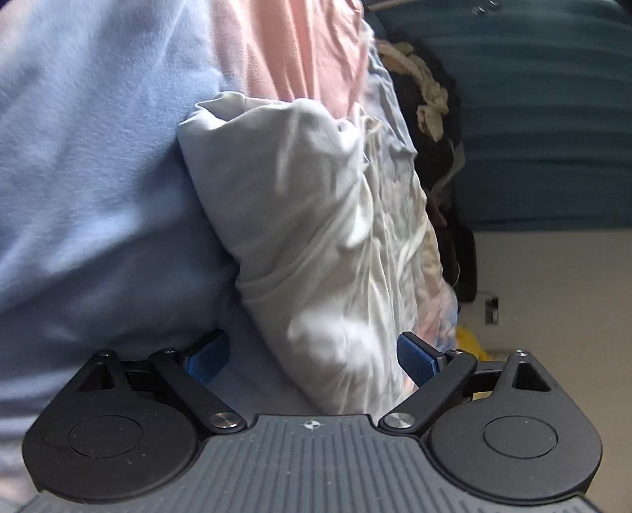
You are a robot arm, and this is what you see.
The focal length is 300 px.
Q1. For this photo, is the spot at pixel (501,238) or the spot at pixel (186,231) closer to the camera?
A1. the spot at pixel (186,231)

Q2. How far do you reckon the spot at pixel (105,134) is from the spot at pixel (501,238) in cm?
A2. approximately 226.8 centimetres

Q3. Let me know the depth of the spot at pixel (302,234). Give it in cm.
A3. approximately 11.9 centimetres

Q4. i need the depth for the spot at pixel (245,58)
Give it in cm.
A4. approximately 14.5 centimetres

Q5. How far from the camera would you say the spot at pixel (353,34) is in cm?
A5. approximately 28.5 centimetres

Q6. Estimate the distance from the camera to the spot at pixel (105,134). Give it in cm.
A6. approximately 7.9 centimetres

